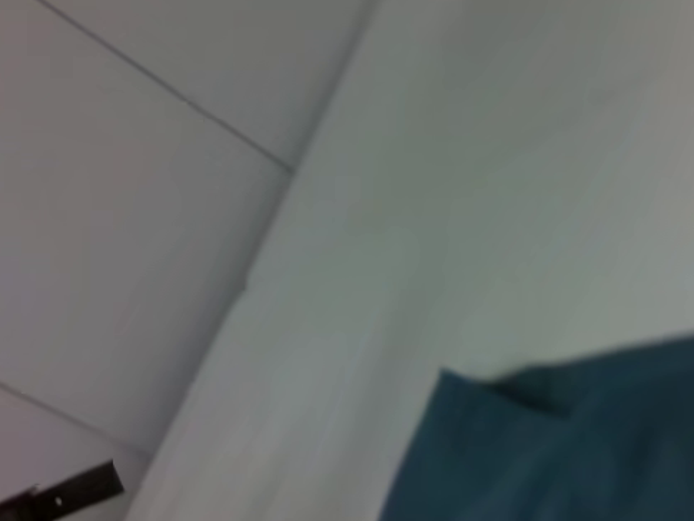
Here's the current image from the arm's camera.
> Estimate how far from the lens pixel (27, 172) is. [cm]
~96.7 cm.
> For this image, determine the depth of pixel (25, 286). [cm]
~94.9 cm.
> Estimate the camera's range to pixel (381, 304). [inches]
~25.6 in.
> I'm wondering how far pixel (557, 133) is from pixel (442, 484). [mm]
~255 mm.
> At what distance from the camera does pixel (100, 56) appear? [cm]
~102.3 cm.
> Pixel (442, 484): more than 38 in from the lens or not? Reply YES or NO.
NO.
